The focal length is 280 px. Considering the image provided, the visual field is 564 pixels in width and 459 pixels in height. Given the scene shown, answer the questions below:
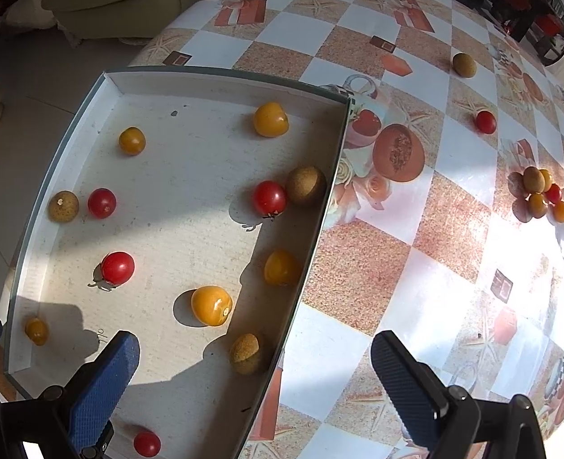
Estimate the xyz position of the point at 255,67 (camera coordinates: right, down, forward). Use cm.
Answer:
(-2.0, -14.7, 21.9)

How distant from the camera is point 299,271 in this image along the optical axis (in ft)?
0.52

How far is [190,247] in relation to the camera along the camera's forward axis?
6.93 inches

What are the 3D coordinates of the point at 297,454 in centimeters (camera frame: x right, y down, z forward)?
(1.6, 15.5, 14.5)

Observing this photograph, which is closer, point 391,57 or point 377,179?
point 377,179

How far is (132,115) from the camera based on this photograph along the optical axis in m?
0.20

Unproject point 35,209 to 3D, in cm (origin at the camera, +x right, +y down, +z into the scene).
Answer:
(-19.2, -2.1, 15.3)

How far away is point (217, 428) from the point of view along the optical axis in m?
0.15

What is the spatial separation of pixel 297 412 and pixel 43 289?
0.23m

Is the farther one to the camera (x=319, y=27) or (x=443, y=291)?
(x=319, y=27)

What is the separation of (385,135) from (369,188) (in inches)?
1.97

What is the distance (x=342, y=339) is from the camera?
0.541 feet

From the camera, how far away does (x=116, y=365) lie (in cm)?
7.9

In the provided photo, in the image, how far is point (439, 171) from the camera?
190 mm

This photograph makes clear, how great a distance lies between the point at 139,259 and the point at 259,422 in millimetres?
141

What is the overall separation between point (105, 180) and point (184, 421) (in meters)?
0.20

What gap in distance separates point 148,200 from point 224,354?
12.1cm

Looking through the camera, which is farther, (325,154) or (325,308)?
(325,154)

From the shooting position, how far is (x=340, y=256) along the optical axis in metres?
0.18

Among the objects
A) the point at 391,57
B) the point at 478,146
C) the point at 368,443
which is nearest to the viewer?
the point at 368,443

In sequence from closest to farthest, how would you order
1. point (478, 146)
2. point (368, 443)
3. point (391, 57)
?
point (368, 443) → point (478, 146) → point (391, 57)

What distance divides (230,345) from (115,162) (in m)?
0.17

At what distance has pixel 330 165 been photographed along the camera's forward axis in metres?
0.19
